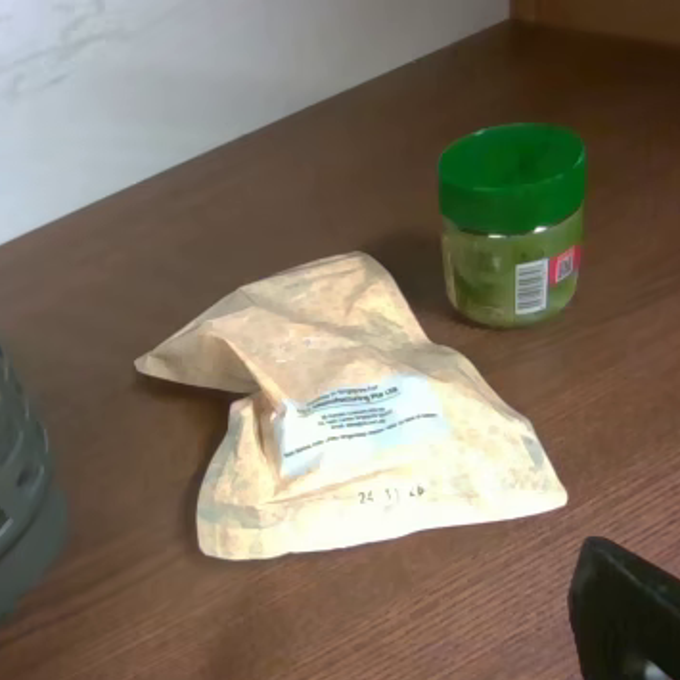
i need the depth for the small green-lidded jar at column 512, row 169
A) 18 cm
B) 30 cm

B

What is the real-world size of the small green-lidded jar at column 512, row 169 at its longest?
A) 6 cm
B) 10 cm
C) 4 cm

B

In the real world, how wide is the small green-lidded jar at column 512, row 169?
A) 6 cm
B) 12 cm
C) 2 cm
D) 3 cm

A

